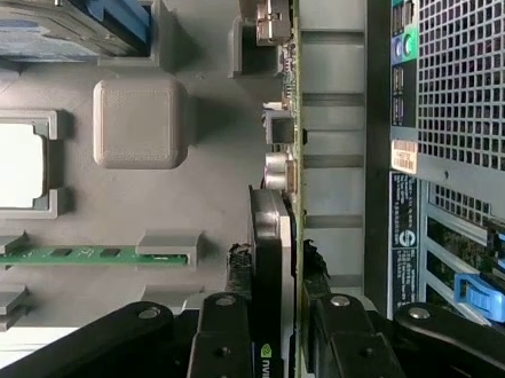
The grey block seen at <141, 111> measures 2.9cm across.
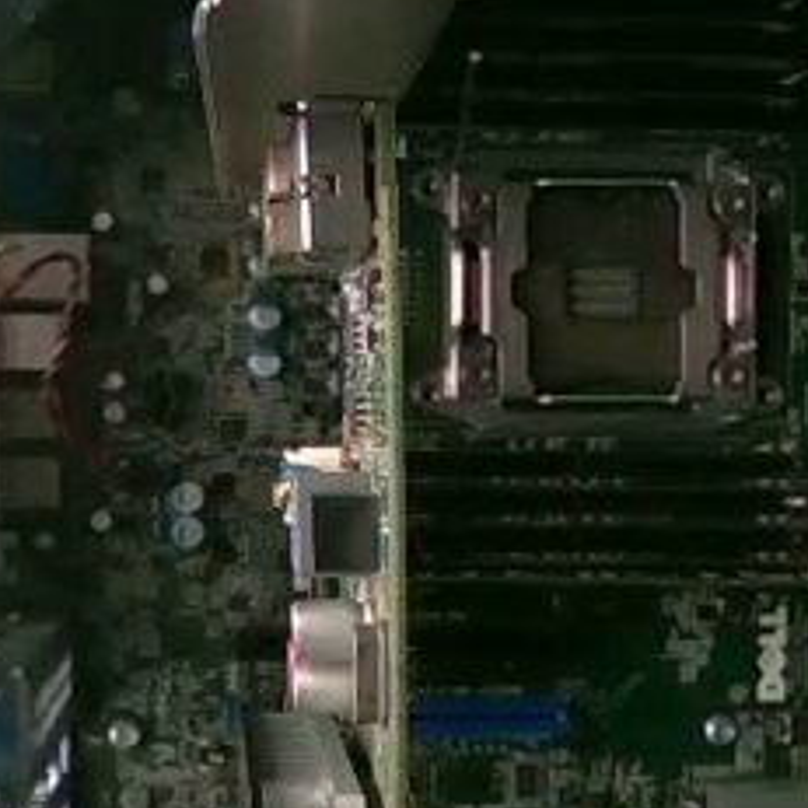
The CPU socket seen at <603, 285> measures 8.2cm across.
